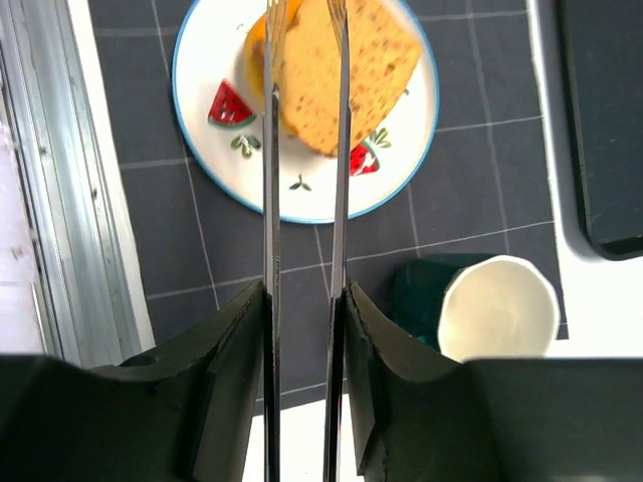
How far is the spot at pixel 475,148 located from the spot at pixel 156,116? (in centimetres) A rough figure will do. My estimate is 27 cm.
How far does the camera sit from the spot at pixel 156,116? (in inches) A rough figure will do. About 11 in.
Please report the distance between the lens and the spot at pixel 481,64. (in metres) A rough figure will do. It's about 0.35 m away.
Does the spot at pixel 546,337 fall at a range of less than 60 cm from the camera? yes
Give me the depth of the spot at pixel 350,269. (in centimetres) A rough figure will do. That's 33 cm.
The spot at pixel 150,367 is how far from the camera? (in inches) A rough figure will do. 3 in.
